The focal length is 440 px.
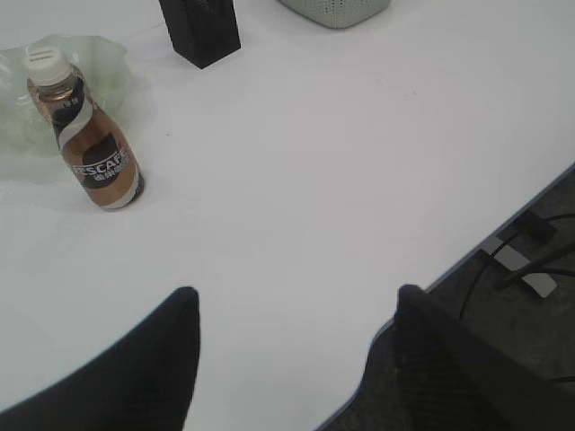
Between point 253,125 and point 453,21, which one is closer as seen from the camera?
point 253,125

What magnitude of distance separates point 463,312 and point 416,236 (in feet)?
2.93

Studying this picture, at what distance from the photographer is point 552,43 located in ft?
1.93

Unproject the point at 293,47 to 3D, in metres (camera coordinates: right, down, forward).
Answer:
(0.007, -0.221, 0.636)

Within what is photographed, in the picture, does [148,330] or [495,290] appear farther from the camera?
[495,290]

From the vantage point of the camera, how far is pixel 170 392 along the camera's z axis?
0.311 ft

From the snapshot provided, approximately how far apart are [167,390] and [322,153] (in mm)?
420

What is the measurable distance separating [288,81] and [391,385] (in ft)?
2.72

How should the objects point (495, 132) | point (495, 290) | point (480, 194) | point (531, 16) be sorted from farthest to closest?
point (495, 290)
point (531, 16)
point (495, 132)
point (480, 194)

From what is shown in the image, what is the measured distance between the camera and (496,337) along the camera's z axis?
115.5 centimetres

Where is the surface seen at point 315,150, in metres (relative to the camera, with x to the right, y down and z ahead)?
(0.031, -0.058, 0.502)

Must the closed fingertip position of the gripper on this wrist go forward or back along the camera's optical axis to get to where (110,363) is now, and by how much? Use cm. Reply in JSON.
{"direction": "back", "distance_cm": 4.0}

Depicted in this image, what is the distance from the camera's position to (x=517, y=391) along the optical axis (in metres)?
0.07

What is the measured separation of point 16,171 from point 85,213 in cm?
12.2

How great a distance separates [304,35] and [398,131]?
0.24m

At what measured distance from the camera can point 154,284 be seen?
41.0cm

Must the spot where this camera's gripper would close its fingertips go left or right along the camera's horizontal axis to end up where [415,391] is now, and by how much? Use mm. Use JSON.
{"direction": "right", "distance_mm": 27}

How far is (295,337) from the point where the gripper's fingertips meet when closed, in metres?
0.26

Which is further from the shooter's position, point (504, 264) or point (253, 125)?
point (504, 264)

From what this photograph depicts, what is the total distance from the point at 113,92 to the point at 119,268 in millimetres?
266

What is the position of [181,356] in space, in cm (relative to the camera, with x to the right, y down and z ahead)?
(-2.4, 3.6, 10.2)

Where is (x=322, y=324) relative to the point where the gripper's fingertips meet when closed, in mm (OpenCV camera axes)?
(27, 72, 252)

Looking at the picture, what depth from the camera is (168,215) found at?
0.46 metres

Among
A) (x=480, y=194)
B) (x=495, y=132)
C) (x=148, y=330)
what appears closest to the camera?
(x=148, y=330)

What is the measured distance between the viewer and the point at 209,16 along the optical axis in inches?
22.85

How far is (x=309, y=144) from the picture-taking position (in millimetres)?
509

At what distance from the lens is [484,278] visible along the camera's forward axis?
1.26 meters
